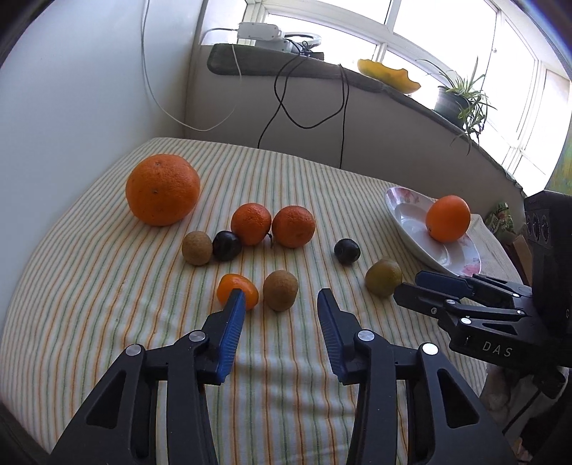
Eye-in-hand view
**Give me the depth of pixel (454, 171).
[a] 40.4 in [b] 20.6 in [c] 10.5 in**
b

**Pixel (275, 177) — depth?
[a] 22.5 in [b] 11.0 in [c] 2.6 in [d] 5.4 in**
b

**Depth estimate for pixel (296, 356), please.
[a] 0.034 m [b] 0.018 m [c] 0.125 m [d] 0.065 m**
c

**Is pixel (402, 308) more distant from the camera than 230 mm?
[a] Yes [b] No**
b

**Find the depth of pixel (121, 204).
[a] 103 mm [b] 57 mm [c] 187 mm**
c

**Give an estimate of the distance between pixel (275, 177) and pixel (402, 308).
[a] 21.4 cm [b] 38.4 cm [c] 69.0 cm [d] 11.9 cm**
a

